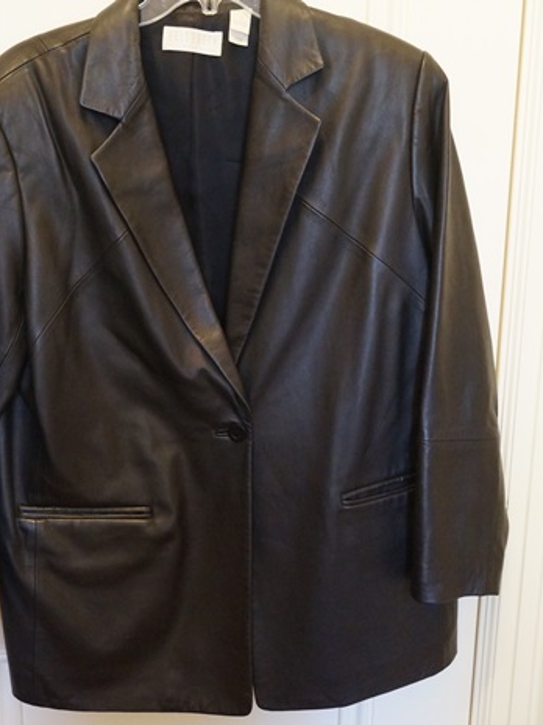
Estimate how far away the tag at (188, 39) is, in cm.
94.8
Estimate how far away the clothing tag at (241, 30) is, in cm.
94.5
